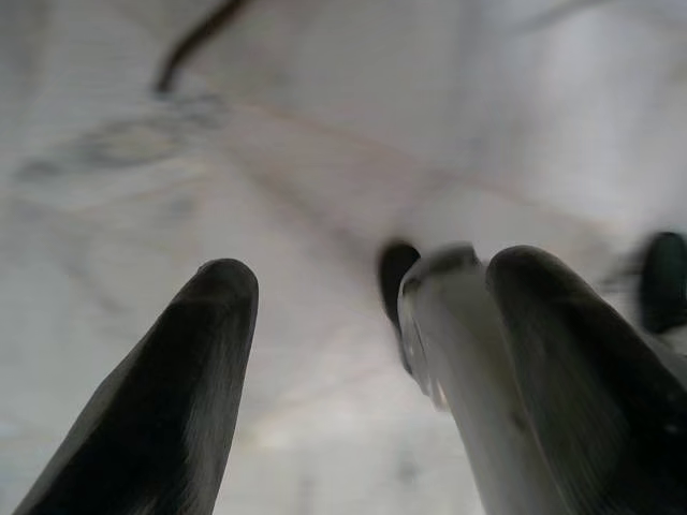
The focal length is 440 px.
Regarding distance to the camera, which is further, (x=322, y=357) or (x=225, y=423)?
(x=322, y=357)

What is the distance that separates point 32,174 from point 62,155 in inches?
2.61

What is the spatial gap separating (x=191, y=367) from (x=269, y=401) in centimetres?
62.8

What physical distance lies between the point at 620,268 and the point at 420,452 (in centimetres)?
36.5

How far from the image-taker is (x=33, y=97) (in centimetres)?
74.4

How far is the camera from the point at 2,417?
756mm

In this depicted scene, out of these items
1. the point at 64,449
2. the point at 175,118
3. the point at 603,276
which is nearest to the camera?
the point at 64,449

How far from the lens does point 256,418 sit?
2.164 ft

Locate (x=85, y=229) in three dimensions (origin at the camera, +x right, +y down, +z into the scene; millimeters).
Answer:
(-432, -50, 715)

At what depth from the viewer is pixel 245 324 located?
88 mm

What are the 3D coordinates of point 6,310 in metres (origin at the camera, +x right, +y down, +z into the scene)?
(-0.584, 0.088, 0.744)

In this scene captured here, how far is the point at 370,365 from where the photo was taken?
0.614 m

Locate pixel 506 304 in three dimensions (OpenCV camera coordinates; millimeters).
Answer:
(34, 10, 94)

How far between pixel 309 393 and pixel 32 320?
0.500m

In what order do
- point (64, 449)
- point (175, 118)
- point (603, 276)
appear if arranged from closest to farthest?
point (64, 449) < point (603, 276) < point (175, 118)

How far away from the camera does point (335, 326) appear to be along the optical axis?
0.618 m

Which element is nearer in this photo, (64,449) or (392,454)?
(64,449)

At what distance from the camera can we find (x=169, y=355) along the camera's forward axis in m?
0.064

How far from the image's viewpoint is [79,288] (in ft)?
2.368

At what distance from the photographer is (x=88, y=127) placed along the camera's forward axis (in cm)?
71.3

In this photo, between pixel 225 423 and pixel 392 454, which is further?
pixel 392 454

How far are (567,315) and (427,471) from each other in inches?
24.58
